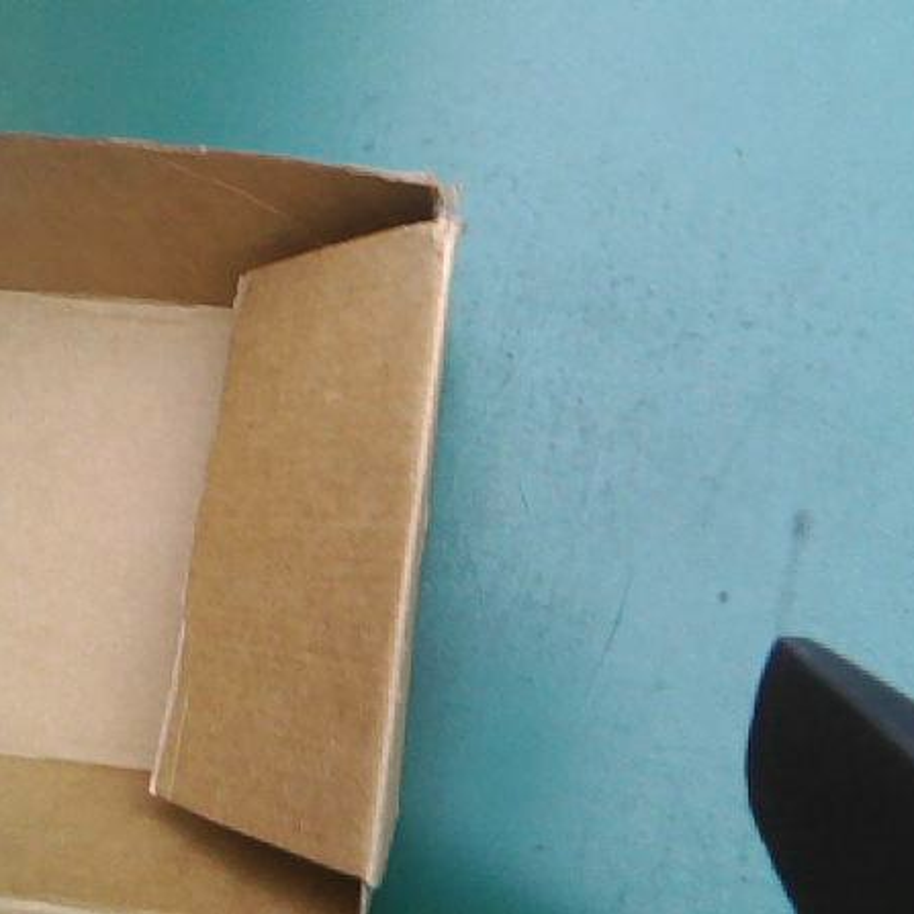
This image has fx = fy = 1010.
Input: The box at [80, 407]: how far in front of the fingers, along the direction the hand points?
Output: approximately 26.8 centimeters
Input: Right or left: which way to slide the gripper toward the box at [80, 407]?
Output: left
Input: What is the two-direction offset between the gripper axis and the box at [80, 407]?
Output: 10.8 centimeters left, then 5.3 centimeters down
